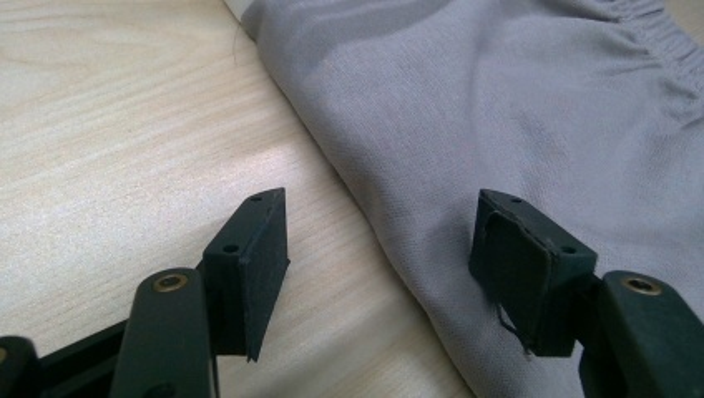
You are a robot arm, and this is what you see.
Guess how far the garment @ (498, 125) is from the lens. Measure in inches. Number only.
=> 5.2
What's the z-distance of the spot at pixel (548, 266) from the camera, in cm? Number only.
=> 7.0
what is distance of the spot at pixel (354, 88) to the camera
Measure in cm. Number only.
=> 10.5
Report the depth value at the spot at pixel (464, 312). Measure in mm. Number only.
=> 92
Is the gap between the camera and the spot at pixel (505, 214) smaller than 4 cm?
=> no
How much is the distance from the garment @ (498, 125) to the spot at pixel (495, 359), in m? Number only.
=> 0.081
